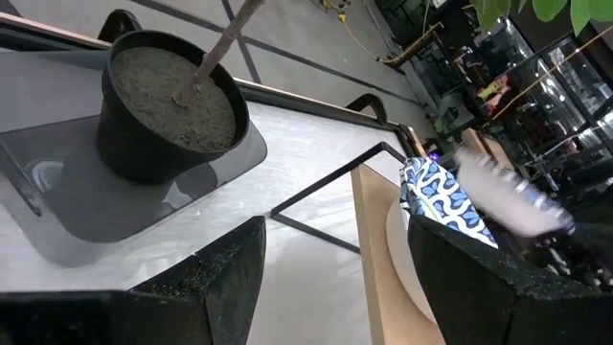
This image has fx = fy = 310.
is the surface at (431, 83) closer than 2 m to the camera Nope
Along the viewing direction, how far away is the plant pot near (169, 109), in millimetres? 253 mm
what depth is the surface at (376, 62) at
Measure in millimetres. 3749 mm
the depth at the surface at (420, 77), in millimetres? 3818 mm
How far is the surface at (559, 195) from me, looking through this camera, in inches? 96.2 in
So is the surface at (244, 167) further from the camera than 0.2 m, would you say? Yep
